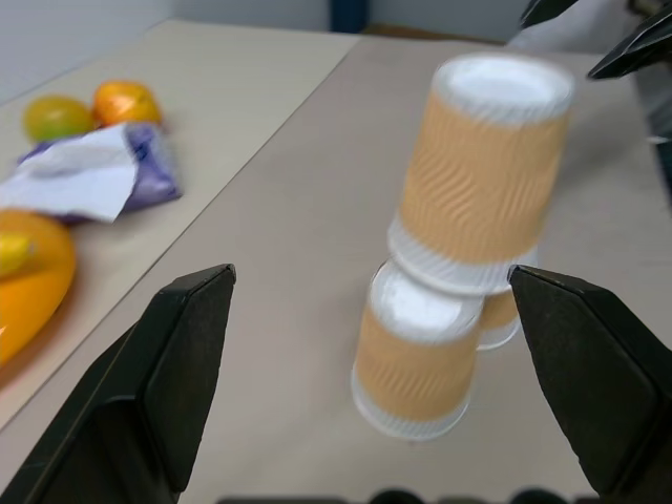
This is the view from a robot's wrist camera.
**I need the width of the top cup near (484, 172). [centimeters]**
5.6 cm.

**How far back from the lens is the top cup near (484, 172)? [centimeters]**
15.0 cm.

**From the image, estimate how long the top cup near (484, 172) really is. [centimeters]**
9.8 cm.

